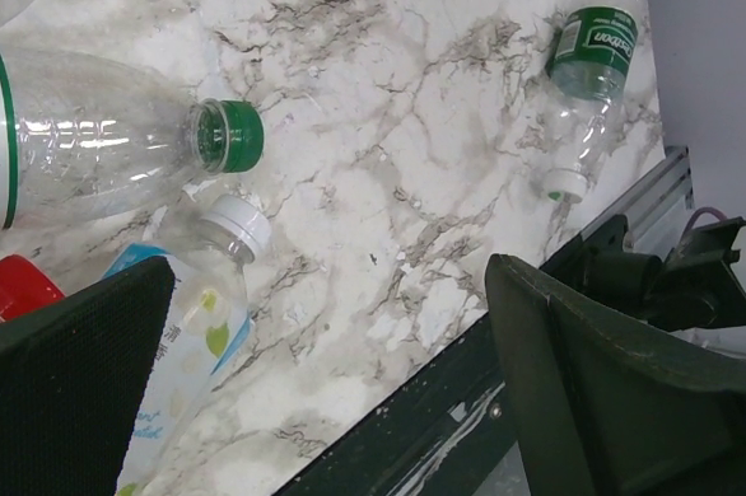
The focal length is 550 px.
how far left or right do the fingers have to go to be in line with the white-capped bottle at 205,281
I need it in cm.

4.9 cm to the left

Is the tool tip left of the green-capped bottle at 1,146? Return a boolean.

false

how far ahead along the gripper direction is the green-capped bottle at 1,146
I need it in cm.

3.3 cm

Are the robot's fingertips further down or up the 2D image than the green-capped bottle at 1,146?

down

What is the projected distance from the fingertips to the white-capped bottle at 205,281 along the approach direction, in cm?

2.9 cm

